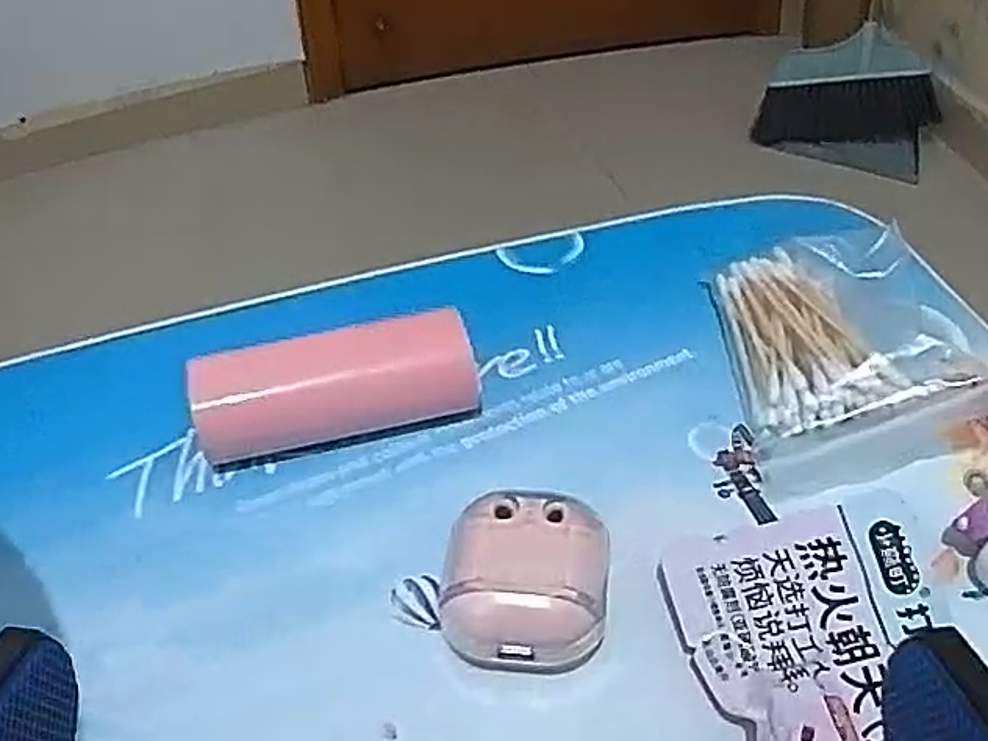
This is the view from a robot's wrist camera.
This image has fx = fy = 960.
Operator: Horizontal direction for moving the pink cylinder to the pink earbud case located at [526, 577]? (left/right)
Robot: Right.
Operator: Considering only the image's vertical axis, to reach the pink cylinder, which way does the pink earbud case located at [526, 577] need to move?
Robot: Up.
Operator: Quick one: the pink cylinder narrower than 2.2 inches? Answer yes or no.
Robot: Yes.
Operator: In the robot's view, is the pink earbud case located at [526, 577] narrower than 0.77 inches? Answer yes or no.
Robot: No.
